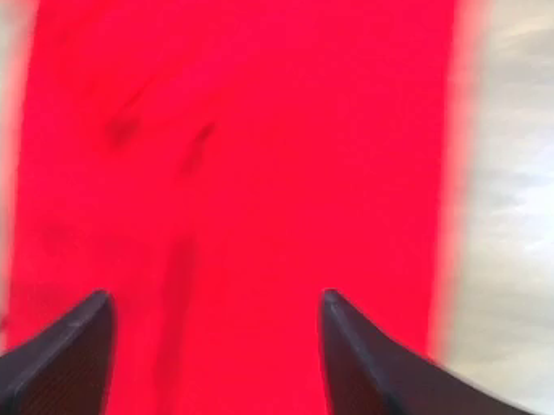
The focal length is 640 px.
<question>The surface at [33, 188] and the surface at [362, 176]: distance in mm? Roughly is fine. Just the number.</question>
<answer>190</answer>
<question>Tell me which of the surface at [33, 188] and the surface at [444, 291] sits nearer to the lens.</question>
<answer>surface at [444, 291]</answer>
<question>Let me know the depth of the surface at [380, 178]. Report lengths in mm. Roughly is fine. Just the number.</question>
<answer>308</answer>
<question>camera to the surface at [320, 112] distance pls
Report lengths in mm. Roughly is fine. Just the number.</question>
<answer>313</answer>
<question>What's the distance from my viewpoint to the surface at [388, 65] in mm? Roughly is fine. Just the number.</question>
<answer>307</answer>
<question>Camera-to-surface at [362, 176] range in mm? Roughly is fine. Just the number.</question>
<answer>309</answer>
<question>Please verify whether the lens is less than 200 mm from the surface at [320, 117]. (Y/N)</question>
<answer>N</answer>
